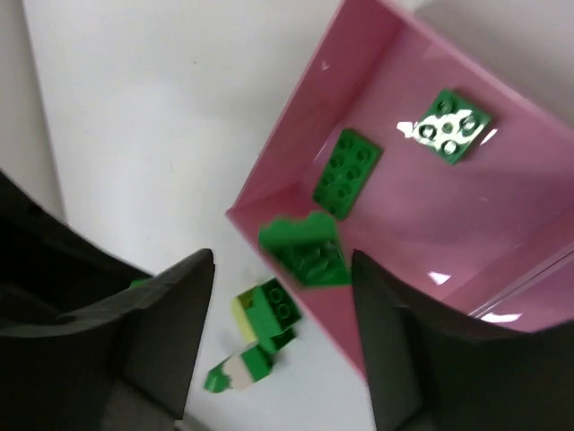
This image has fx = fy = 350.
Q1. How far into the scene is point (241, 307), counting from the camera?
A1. About 0.342 m from the camera.

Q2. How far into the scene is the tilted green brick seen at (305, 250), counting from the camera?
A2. About 0.139 m from the camera.

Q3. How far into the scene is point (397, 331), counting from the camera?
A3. About 0.084 m from the camera.

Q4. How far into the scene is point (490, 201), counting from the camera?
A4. About 0.211 m from the camera.

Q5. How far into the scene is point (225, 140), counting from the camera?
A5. About 0.346 m from the camera.

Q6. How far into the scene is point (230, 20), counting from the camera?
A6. About 0.307 m from the camera.

